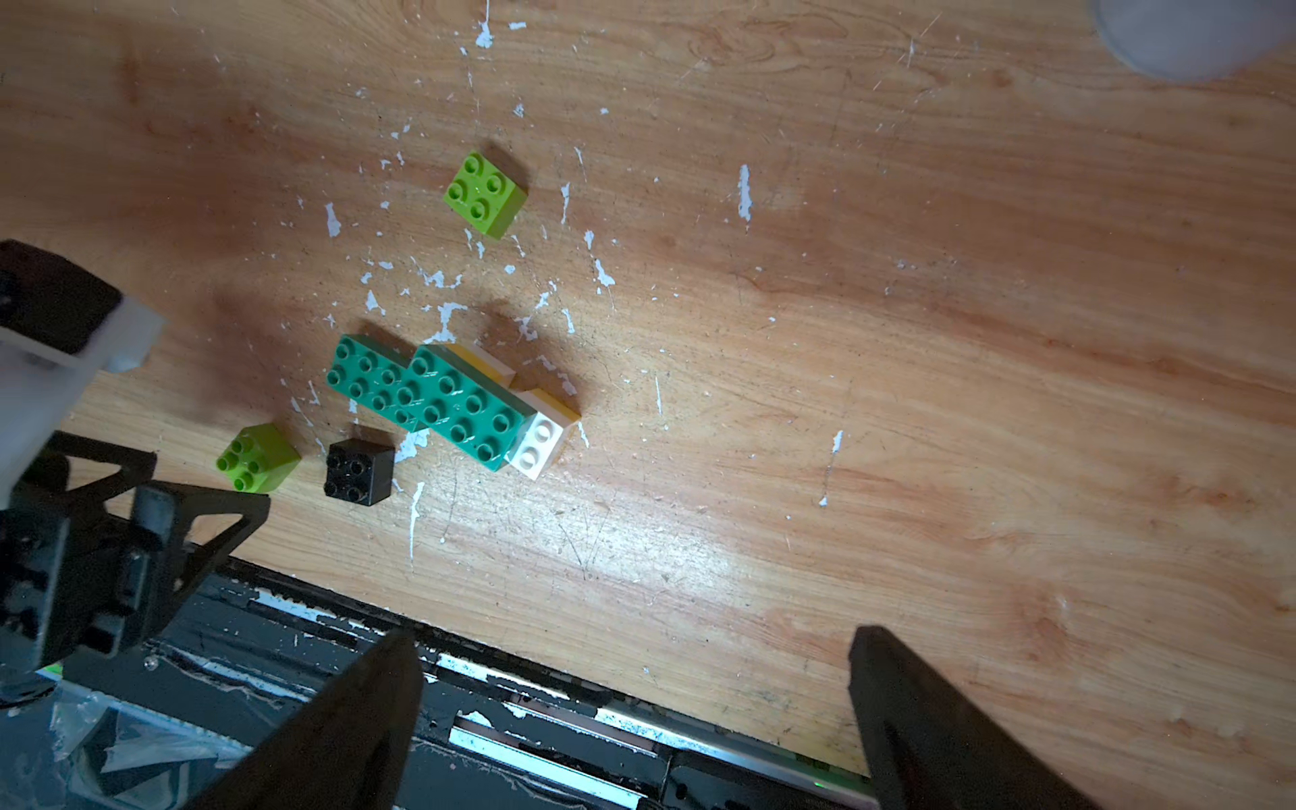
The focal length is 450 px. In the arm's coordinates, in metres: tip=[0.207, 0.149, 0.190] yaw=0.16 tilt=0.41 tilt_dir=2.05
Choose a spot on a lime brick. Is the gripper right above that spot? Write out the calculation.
Lime brick: at (258, 460)
Where the gripper would land: (677, 461)
Offset right in the image: about -0.257 m
Offset up in the image: about -0.003 m
Image right, in the arm's axes = (cos(yaw), sin(yaw)) = (cos(0.16), sin(0.16)) = (0.987, 0.159)
Image up, in the arm's axes = (-sin(yaw), cos(yaw)) = (-0.159, 0.987)
Move = offset right * image right + offset up * image up = -0.257 * (0.987, 0.159) + (-0.003) * (-0.159, 0.987) = (-0.253, -0.044) m
New position = tip + move = (0.207, 0.149) + (-0.253, -0.044) = (-0.046, 0.105) m
Distance to move = sqrt((-0.253)^2 + (-0.044)^2) = 0.257 m
Lined up (within 0.02 m)? 0.257 >= 0.02, so no
